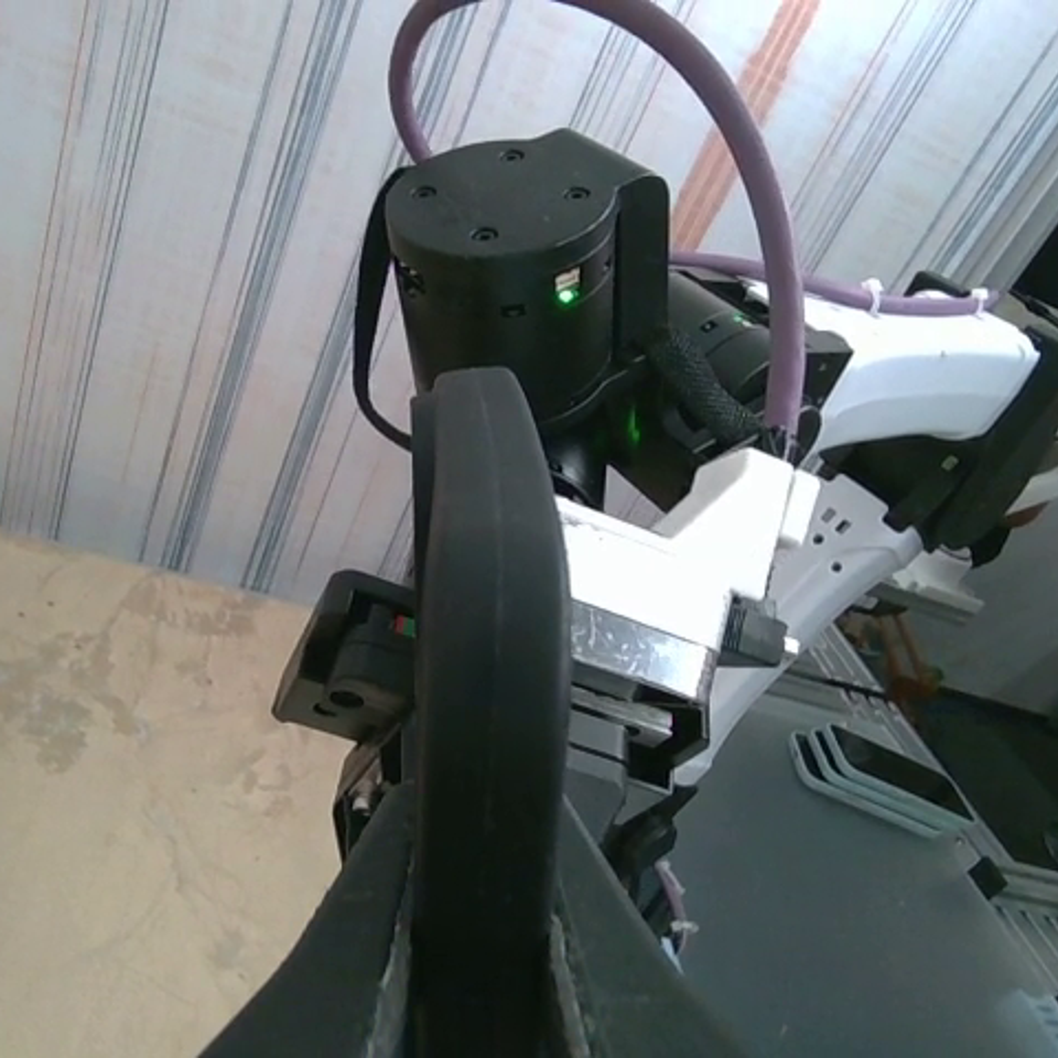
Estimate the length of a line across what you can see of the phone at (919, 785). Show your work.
Physical span: about 15.2 cm
Opposite edges: (833, 746), (971, 810)
Span in pixels = sqrt((971 - 833)^2 + (810 - 746)^2) = 152 px
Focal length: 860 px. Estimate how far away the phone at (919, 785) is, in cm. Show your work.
Distance from the camera = focal length * physical span / span in pixels = 860 * 15.2 / 152 = 86.0 cm
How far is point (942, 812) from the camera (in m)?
0.802
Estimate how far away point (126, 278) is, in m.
0.650
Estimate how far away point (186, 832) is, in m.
0.514
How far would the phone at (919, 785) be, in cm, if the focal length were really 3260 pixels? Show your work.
Distance from the camera = focal length * physical span / span in pixels = 3260 * 15.2 / 152 = 326.0 cm
